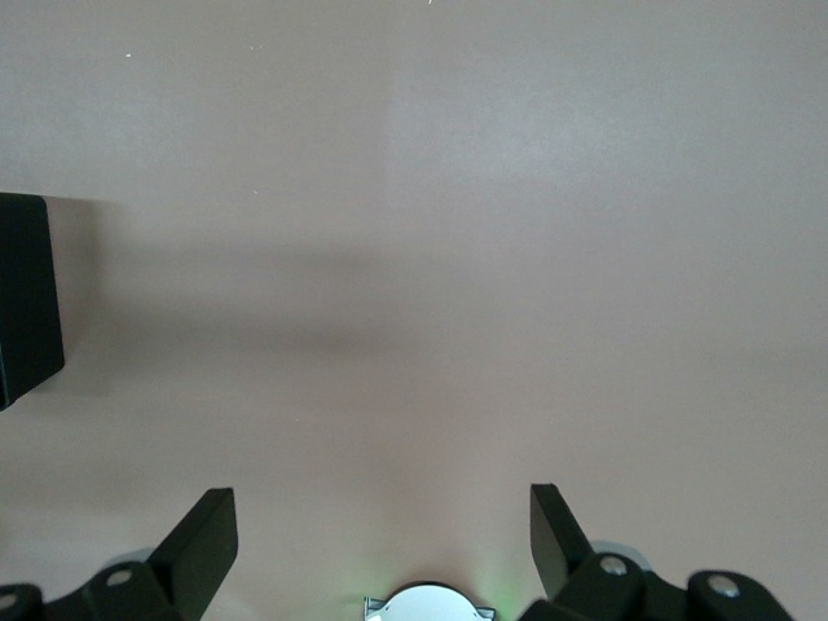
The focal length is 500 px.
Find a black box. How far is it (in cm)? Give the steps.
Pixel: (30, 317)
Edge pixels: (32, 196), (32, 388)
Apparent span = 388 - 196 = 192 px
Physical span ~ 22.4 cm
Depth = focal length * physical span / apparent span = 500 * 22.4 / 192 = 58.3 cm
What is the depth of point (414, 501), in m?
0.68
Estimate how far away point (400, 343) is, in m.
0.62
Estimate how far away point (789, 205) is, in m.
0.56
